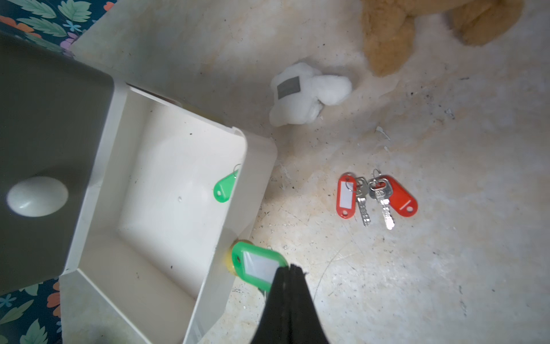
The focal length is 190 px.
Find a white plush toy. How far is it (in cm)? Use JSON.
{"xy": [300, 86], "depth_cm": 21.8}
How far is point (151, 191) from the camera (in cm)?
24.8
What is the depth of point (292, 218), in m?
0.26
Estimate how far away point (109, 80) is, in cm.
17.0
